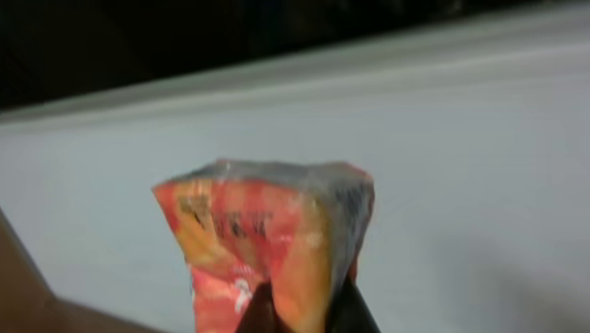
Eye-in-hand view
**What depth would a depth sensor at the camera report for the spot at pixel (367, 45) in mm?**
325 millimeters

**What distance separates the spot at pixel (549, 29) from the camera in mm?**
238 millimeters

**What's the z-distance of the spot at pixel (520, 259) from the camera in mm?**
311 millimeters

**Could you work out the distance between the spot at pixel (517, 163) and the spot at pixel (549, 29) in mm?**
86 millimeters

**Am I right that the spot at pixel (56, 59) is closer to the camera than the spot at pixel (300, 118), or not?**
no

